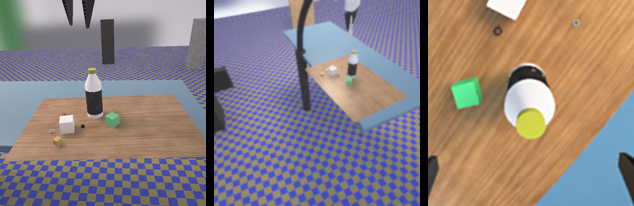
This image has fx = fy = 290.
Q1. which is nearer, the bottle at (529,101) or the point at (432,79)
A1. the bottle at (529,101)

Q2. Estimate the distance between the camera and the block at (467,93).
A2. 43.3 centimeters

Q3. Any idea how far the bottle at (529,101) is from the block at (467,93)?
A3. 15.2 centimeters

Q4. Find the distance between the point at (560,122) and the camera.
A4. 49.2 centimeters

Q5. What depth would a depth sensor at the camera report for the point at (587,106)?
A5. 48.5 centimeters

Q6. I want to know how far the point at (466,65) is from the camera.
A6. 45.6 centimeters

